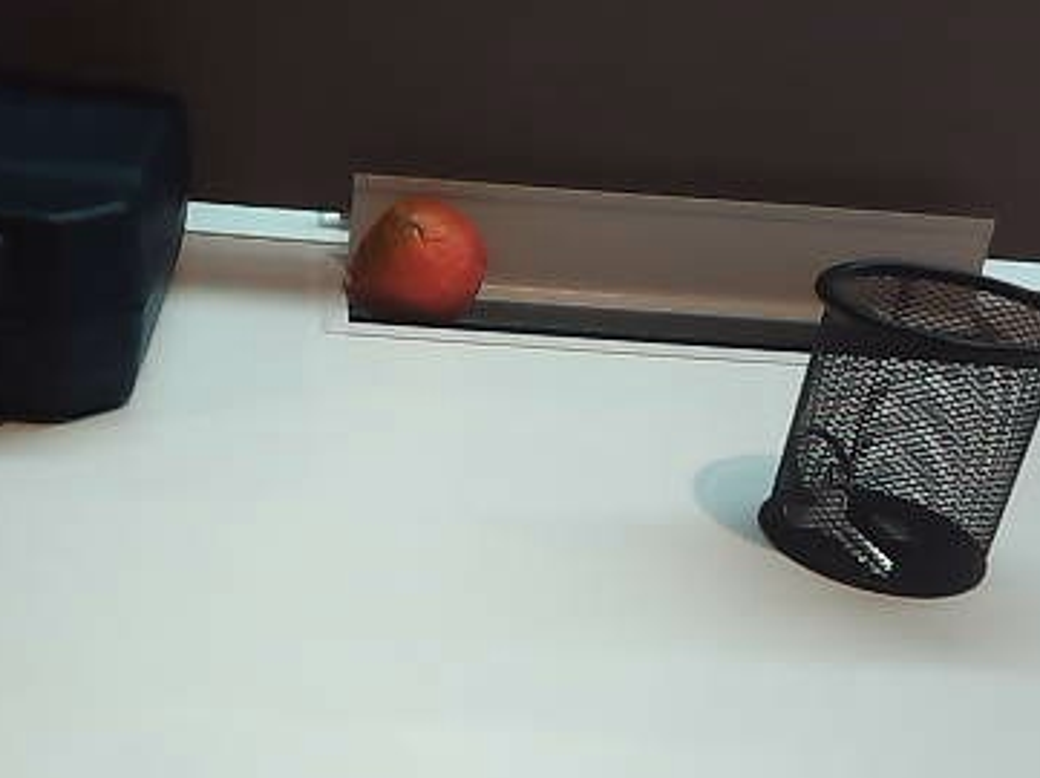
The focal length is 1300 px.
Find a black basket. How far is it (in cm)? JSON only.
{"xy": [931, 364], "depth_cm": 44.2}
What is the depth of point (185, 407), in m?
0.57
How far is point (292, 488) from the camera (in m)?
0.51
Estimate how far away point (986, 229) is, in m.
0.76
